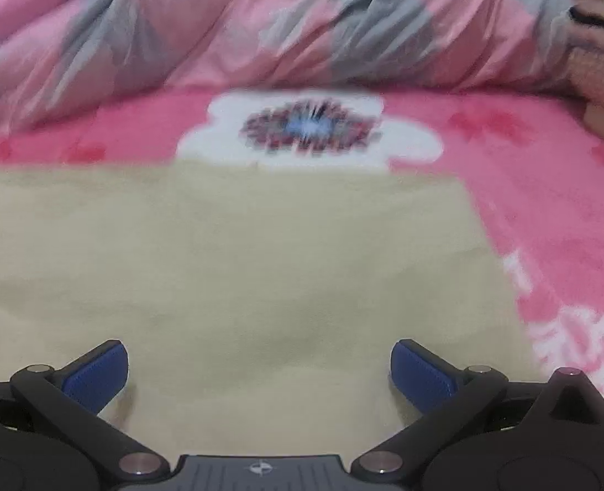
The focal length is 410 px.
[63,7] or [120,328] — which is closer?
[120,328]

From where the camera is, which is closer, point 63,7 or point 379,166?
point 379,166

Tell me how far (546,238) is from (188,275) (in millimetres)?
220

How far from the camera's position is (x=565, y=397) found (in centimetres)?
7.6

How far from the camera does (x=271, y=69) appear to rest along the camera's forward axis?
445mm

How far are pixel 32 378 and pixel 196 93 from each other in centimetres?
45.2

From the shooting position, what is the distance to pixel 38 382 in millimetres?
72

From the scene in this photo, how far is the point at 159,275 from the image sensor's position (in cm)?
19.6

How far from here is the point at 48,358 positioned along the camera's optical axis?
15.3cm

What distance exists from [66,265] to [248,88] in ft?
1.10

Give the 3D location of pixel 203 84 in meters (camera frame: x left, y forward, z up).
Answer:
(0.117, 0.468, 0.197)

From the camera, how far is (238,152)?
346mm

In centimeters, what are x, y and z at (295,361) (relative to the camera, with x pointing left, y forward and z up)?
(0.2, 16.0, -4.6)

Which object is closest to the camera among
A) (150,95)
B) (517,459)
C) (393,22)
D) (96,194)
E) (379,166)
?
(517,459)

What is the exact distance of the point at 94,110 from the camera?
448 mm

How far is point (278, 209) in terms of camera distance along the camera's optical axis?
0.23m

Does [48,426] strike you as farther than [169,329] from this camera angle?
No

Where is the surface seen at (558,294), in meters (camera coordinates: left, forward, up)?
(-0.141, 0.195, -0.026)

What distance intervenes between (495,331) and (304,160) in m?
0.21

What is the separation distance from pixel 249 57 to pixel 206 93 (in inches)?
2.66

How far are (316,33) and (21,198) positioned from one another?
0.35m

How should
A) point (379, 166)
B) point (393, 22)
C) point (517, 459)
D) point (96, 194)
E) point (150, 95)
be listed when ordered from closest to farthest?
point (517, 459) < point (96, 194) < point (379, 166) < point (393, 22) < point (150, 95)

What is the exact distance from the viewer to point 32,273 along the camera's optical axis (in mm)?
196
